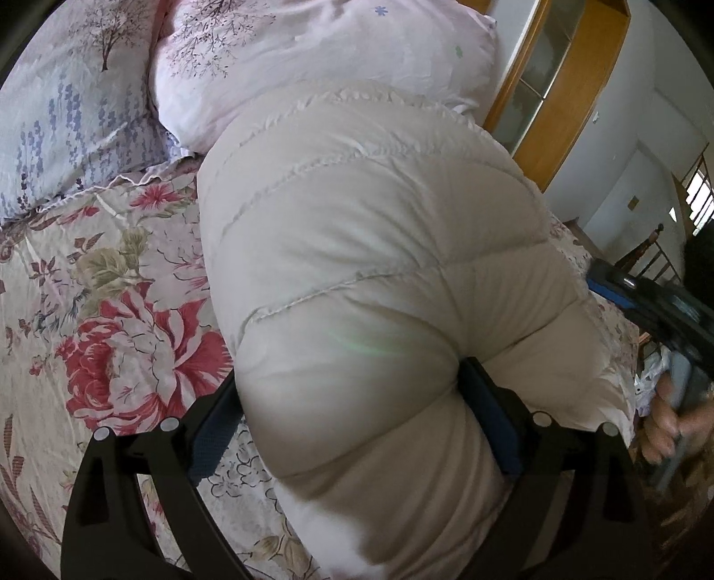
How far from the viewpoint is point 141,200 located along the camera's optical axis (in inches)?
7.41

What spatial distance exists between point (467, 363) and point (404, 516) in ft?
0.202

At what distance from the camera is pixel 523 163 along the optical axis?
1.276 meters

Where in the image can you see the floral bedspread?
(111, 312)

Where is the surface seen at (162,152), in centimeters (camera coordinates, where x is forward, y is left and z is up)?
(22.3, 21.6, 15.3)

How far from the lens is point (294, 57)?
200 mm

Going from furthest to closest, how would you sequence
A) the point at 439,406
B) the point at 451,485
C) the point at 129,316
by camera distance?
the point at 129,316 → the point at 439,406 → the point at 451,485

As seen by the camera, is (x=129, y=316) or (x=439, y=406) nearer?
(x=439, y=406)

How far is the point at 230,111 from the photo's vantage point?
210 mm

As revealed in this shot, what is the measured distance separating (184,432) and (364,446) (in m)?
0.056

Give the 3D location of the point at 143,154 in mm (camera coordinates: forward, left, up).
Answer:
(202, 228, 145)

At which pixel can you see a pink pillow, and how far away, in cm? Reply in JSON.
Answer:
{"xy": [312, 58], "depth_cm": 20.7}

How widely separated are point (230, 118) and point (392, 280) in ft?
0.822

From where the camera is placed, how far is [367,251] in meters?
0.091

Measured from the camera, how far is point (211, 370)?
0.424 ft

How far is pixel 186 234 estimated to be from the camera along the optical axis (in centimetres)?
17.9

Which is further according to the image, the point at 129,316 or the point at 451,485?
the point at 129,316

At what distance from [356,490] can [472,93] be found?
500 millimetres

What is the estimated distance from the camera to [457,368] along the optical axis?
10.0 centimetres
